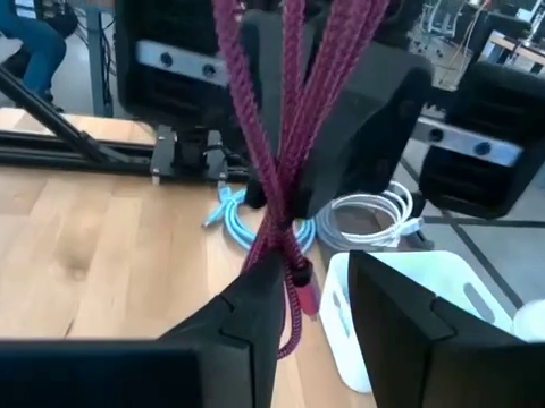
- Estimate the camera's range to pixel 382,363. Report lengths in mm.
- It's 81 millimeters away.
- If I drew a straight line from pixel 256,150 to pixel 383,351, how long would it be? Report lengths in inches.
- Roughly 2.2 inches in a straight line.
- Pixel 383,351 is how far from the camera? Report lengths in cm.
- Roughly 8.0 centimeters.
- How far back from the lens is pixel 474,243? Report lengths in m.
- 2.099 meters, roughly.
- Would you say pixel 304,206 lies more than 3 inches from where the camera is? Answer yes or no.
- yes
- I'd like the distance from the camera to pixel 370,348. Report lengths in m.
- Pixel 370,348 sits about 0.087 meters away.
